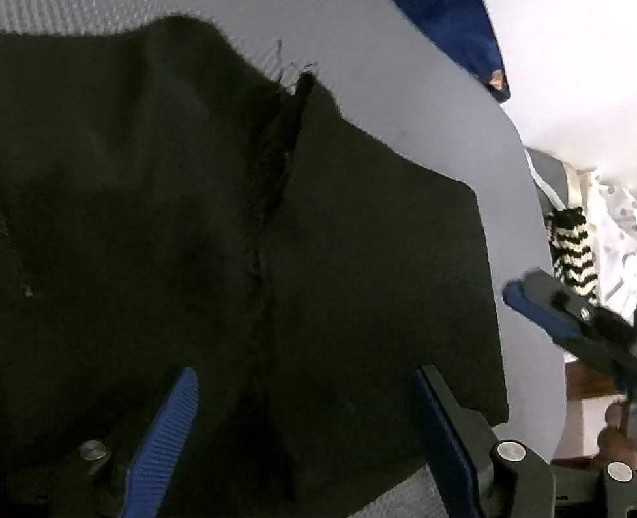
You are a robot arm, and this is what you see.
What depth does the camera see pixel 8,211 at (millimeters)? Number only.
110
If I'm looking through this camera, how far away is pixel 575,115 (millimeters)? Number only.
768
Can you tell how far pixel 244,43 is from the camera (millimeters)? Number only.
220
